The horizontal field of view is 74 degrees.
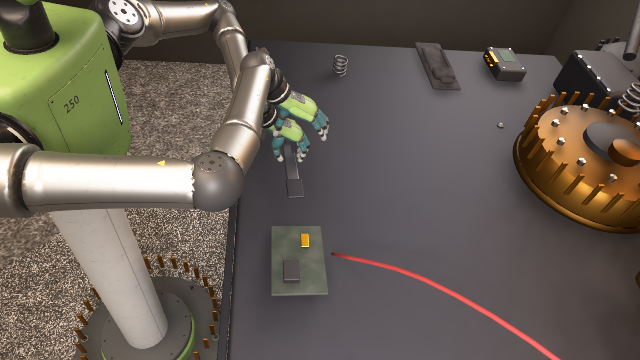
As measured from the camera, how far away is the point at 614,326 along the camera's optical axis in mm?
1084

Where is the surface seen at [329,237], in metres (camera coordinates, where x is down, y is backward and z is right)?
(0.159, -1.173, 0.026)

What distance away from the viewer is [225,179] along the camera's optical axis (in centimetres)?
63.2

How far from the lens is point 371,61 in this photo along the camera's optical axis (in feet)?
5.874

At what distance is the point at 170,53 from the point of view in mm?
2887

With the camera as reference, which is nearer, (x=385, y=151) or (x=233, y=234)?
(x=233, y=234)

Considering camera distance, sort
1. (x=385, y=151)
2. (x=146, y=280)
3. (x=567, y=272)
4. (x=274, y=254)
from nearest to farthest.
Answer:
1. (x=274, y=254)
2. (x=567, y=272)
3. (x=146, y=280)
4. (x=385, y=151)

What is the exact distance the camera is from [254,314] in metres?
1.005

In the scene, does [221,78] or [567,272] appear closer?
[567,272]

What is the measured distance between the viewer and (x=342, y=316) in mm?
1025

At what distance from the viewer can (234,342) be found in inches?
37.67

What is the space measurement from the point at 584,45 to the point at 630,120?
1515 millimetres

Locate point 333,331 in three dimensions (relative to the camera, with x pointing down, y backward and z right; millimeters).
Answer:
(357, -998, 32)

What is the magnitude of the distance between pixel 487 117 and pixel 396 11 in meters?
1.462

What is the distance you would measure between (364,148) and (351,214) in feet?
0.948

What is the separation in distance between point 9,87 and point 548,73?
196.1 cm

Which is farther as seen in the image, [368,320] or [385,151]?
[385,151]

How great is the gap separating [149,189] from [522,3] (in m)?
2.956

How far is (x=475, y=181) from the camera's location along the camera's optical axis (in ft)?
4.525

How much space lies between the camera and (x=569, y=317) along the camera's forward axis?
3.567ft

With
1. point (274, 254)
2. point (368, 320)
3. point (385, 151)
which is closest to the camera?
point (368, 320)

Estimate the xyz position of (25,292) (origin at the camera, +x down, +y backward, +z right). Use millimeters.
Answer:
(467, -1760, -1223)

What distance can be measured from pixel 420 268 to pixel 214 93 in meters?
2.044
